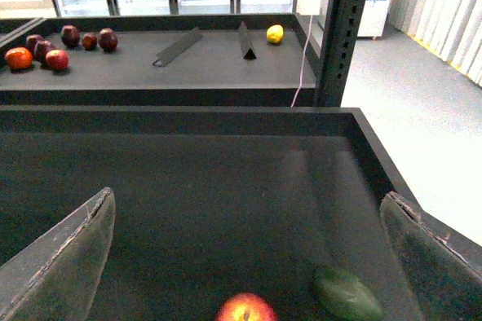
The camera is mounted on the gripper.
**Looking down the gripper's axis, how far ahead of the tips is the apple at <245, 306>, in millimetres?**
162 mm more.

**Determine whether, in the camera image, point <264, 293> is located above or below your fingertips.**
Point <264, 293> appears below the fingertips in the camera image.

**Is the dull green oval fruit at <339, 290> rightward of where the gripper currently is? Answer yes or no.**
Yes.

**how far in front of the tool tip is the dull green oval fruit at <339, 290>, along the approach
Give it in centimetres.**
Still 18.7 cm.

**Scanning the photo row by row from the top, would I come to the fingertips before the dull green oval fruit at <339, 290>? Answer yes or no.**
Yes.

